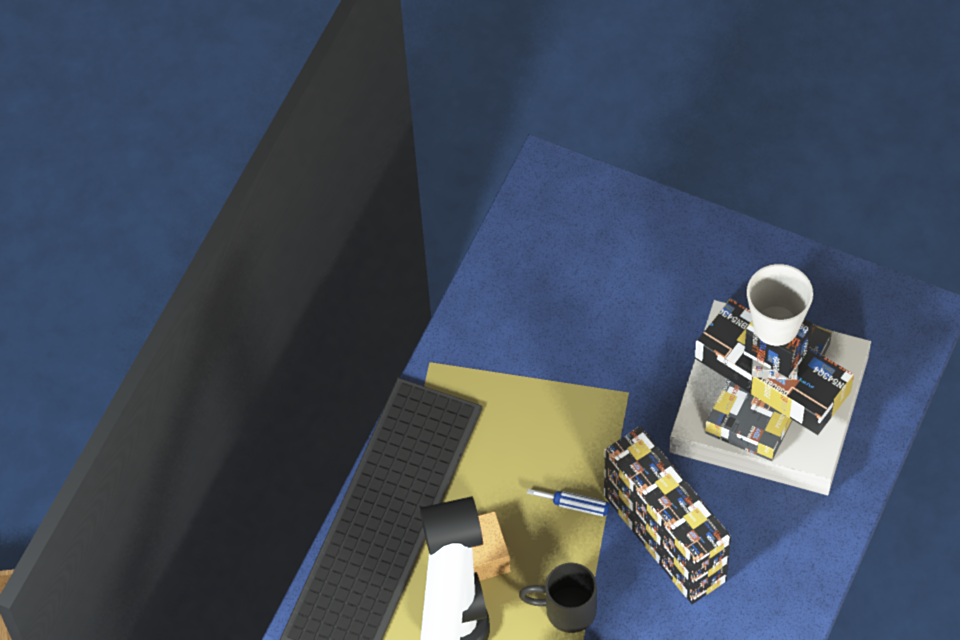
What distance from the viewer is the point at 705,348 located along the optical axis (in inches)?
165.11

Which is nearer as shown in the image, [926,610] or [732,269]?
[732,269]

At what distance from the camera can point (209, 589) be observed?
4.581 m

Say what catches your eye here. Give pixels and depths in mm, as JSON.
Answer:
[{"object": "cup", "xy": [778, 302], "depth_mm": 4094}, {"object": "screwdriver", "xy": [575, 502], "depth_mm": 4221}]

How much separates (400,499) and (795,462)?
55.2 centimetres

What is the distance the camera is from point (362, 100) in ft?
14.433

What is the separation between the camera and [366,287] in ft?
15.702

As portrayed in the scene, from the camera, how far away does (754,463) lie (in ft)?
13.851

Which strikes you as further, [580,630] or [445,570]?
[580,630]

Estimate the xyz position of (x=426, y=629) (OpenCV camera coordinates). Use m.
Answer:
(-0.067, 0.388, 3.802)

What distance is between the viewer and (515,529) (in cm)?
422.7

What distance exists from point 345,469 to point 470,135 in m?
0.746

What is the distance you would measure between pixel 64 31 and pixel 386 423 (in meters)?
1.628

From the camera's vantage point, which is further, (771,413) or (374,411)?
(374,411)

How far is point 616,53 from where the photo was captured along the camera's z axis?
5.563 meters

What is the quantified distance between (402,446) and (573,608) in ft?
1.216

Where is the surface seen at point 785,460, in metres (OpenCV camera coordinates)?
(0.424, 0.195, 4.206)

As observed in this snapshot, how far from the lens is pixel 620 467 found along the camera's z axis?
4098 millimetres
